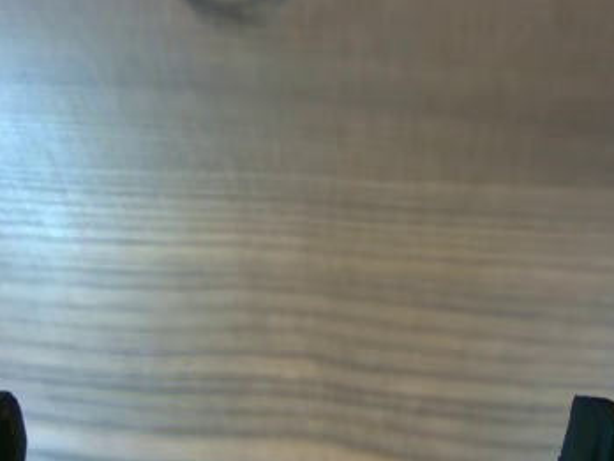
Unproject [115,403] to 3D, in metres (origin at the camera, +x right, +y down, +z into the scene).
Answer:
(-0.078, 0.070, 0.234)

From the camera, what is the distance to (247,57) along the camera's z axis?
237 millimetres

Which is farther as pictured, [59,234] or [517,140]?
[59,234]

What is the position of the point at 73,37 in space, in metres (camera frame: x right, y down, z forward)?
(-0.103, -0.085, 0.248)

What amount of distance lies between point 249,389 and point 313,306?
0.041m

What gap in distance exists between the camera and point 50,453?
23.5cm

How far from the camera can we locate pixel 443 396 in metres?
0.219

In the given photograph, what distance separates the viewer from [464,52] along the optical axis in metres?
0.227

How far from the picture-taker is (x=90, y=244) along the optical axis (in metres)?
0.240

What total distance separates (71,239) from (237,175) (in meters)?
0.076

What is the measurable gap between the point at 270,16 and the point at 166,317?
0.132 m

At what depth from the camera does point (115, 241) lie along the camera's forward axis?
9.39 inches

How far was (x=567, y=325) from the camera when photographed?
21.5 cm

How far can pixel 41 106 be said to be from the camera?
24.7 centimetres

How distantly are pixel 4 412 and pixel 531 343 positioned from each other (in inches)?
7.23

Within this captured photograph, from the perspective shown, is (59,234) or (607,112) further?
(59,234)

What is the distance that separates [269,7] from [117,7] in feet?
0.223

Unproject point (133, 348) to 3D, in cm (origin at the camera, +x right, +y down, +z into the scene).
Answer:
(-7.1, 4.8, 23.5)

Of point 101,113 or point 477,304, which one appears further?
point 101,113

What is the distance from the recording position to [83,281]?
239mm

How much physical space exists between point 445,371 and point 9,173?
7.88 inches
